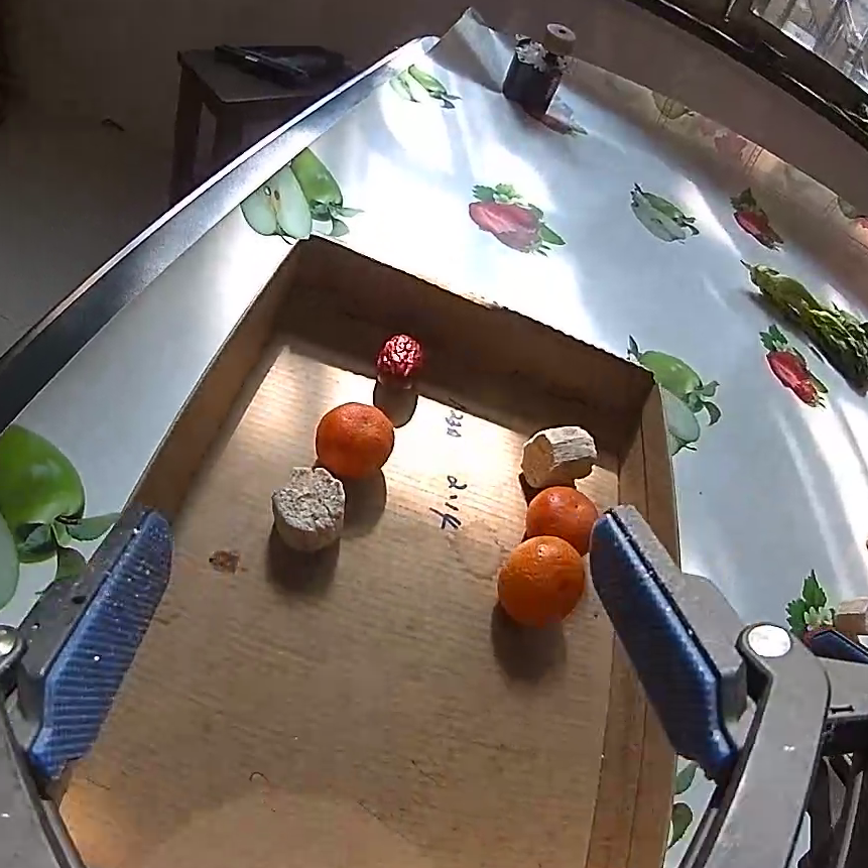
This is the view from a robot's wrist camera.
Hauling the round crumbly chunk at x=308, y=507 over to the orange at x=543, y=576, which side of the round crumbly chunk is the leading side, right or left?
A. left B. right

B.

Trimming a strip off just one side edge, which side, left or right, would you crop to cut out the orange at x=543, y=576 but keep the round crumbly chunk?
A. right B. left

A.

